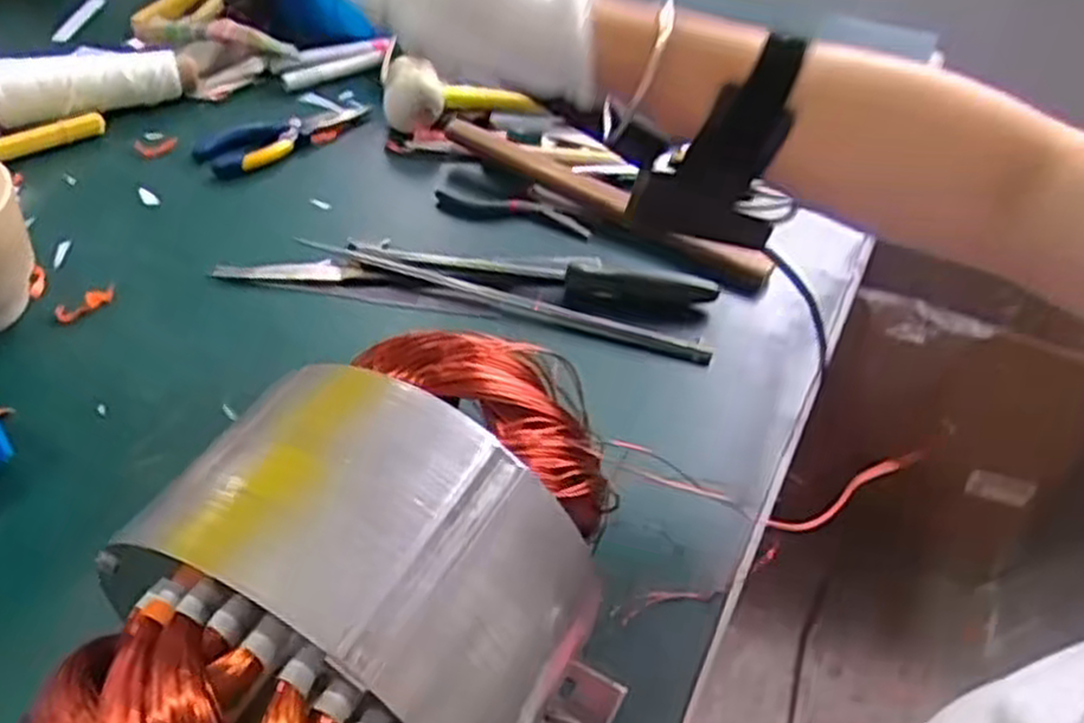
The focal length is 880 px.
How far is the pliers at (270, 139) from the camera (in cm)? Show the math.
Edge pixels: (200, 163), (369, 107)
Real size across the view ≈ 15.0 cm
Size in the image = √((369 − 200)² + (163 − 107)²) = 178 px
Depth = focal length × real size / size in the image = 880 × 15.0 / 178 = 74.2 cm
